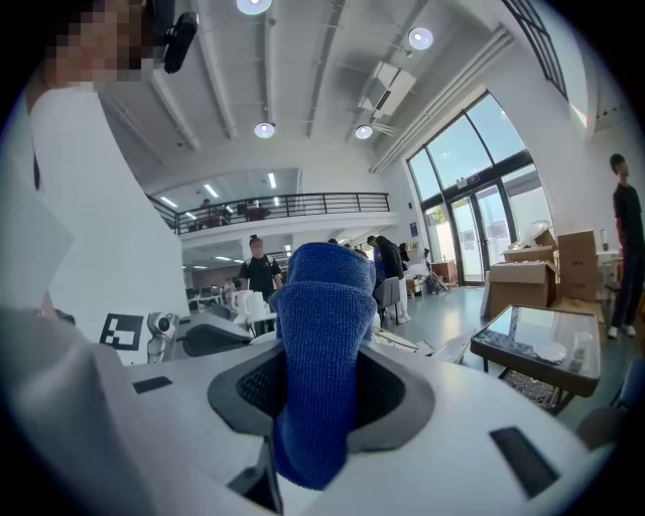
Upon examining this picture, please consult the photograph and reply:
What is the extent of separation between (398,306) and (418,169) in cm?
459.7

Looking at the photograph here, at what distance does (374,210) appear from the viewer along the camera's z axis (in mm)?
5321

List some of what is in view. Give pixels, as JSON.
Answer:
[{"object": "cloth", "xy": [323, 333]}]

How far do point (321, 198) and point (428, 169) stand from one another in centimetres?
357.8

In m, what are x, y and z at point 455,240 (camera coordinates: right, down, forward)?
(3.510, -0.613, 3.304)

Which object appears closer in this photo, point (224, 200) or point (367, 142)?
point (367, 142)

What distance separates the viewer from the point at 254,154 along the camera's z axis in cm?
440.7

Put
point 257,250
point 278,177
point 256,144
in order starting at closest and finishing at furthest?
point 257,250 → point 256,144 → point 278,177

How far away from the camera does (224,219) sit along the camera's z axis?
14.251 feet

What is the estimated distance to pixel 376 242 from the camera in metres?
2.57

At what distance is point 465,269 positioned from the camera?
3151 mm

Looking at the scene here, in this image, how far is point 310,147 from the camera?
15.760 ft

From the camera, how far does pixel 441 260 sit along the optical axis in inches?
152.16

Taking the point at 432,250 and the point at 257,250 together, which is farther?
the point at 432,250

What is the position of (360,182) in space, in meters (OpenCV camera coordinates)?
(1.392, -3.051, 5.301)

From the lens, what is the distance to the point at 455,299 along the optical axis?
254.4 cm

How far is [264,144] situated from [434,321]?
6848mm

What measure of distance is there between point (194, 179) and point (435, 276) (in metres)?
8.23
